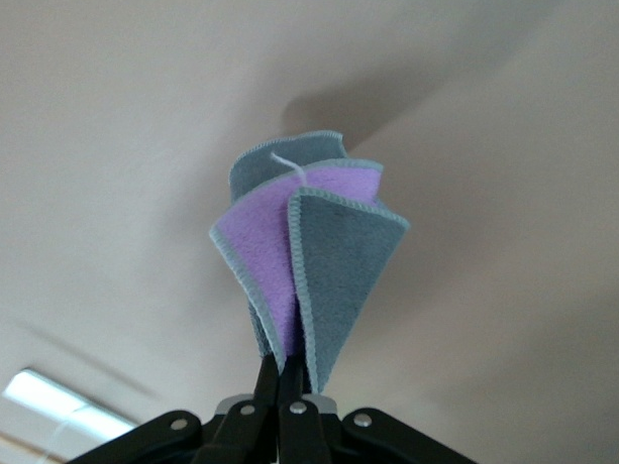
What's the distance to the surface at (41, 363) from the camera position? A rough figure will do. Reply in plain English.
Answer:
Seen from the camera, the surface at (41, 363) lies at a depth of 516 mm.
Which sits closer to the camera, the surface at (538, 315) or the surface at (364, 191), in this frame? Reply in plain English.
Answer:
Looking at the surface at (538, 315) and the surface at (364, 191), the camera sits closer to the surface at (364, 191).
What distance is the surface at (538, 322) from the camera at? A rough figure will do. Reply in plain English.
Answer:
In camera coordinates, the surface at (538, 322) has a depth of 408 mm.
